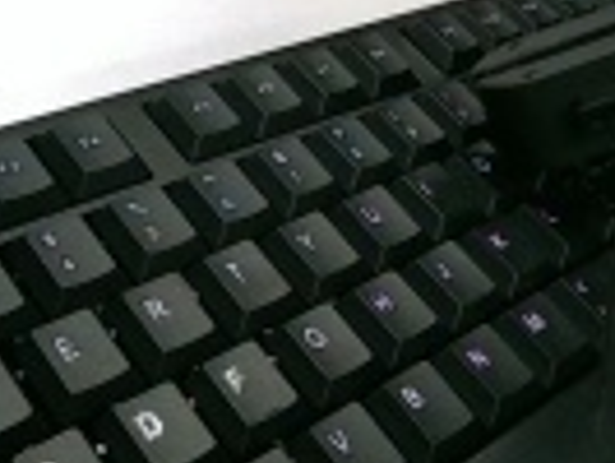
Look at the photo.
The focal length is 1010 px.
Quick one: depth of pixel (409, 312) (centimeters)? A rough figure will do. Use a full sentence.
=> The camera sees pixel (409, 312) at a depth of 20 cm.
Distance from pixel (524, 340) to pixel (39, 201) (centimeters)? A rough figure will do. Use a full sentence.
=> The distance of pixel (39, 201) from pixel (524, 340) is about 10 cm.
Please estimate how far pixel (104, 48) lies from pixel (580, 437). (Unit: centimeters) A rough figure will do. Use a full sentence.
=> A string stretched from pixel (104, 48) to pixel (580, 437) would measure 15 cm.
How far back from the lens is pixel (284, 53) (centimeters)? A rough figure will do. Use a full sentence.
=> Seen from the camera, pixel (284, 53) lies at a depth of 25 cm.
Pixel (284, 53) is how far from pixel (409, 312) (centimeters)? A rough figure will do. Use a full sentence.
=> Going straight from pixel (409, 312) to pixel (284, 53) covers 8 cm.
